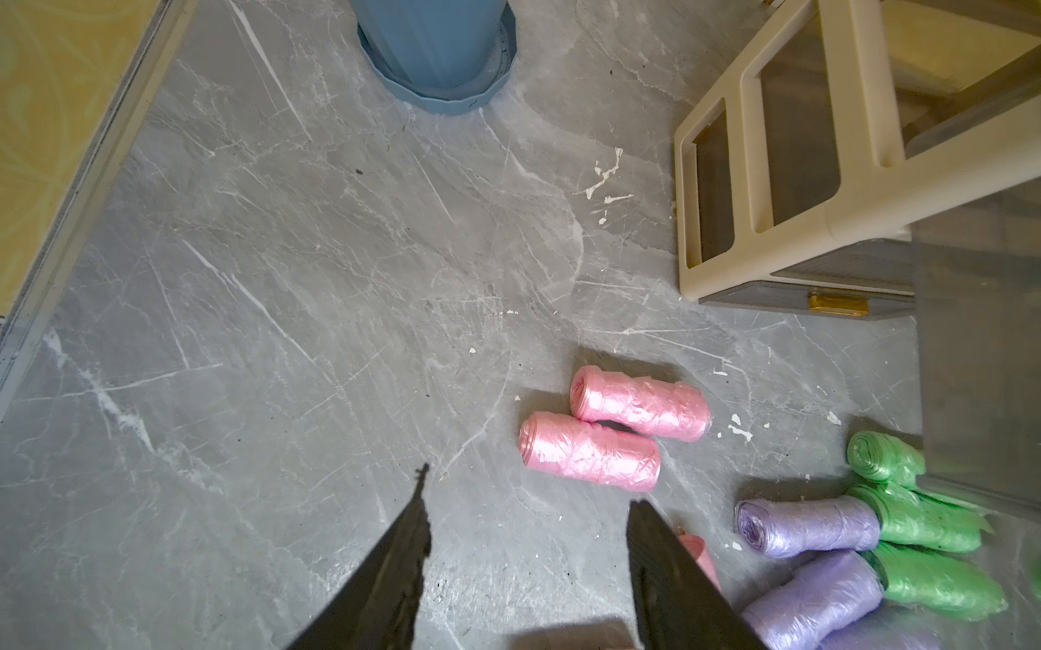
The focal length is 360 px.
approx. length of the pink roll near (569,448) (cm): 10.2
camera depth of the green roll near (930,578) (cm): 28.8
